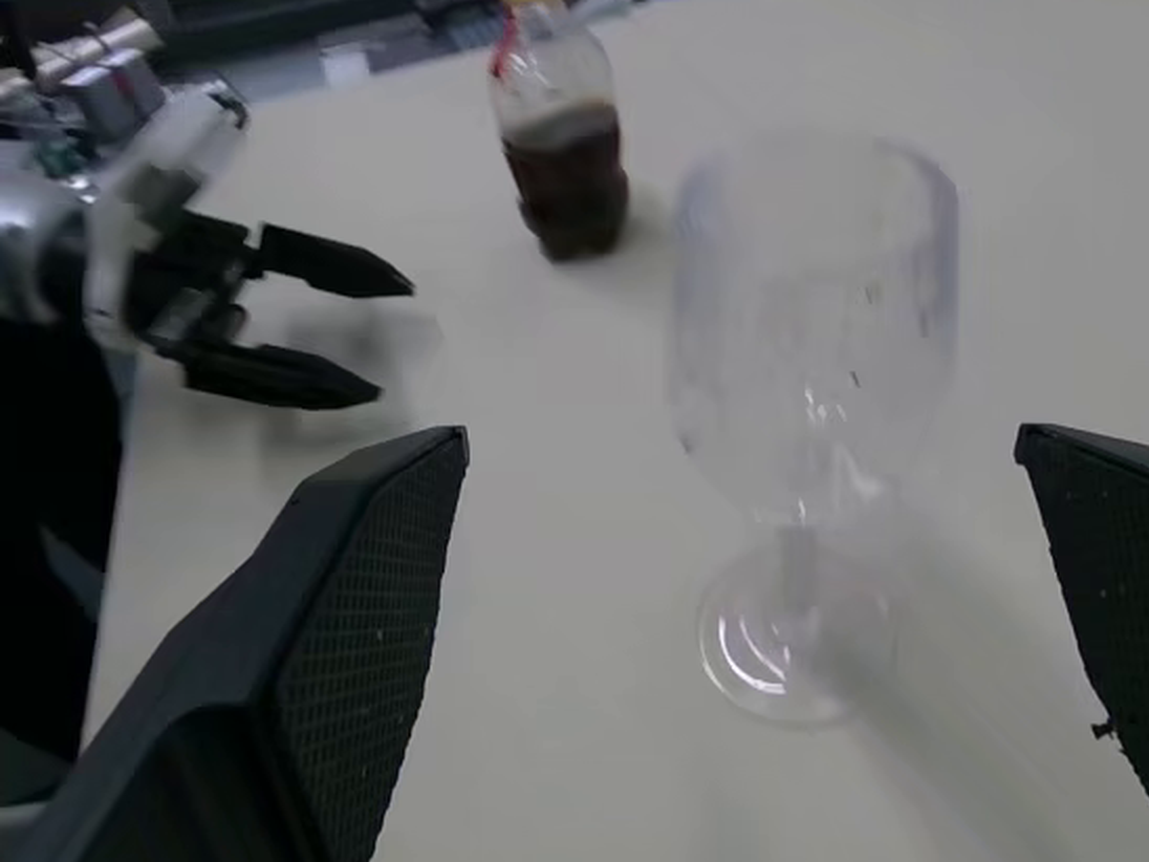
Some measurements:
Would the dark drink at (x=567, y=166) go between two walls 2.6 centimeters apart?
no
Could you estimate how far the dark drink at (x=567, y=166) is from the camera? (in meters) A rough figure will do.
0.41 meters
